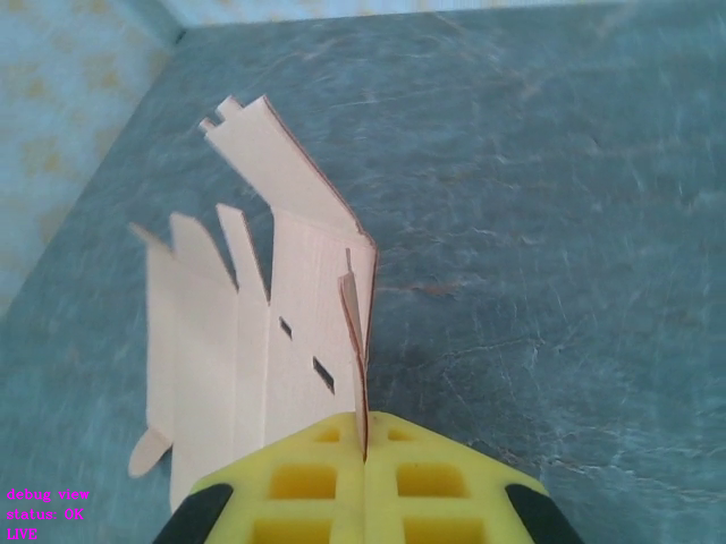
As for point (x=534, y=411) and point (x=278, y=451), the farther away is point (x=534, y=411).
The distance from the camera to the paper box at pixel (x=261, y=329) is 21.7 cm.
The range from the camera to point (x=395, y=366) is 28.6 cm.
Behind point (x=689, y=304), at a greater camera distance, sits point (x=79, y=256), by 27.7 cm.
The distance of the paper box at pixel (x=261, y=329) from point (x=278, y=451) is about 14.8 cm.
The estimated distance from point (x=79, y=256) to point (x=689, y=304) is 57.1 cm.
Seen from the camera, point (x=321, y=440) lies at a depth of 7.8 cm.
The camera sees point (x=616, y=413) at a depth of 22.4 cm.
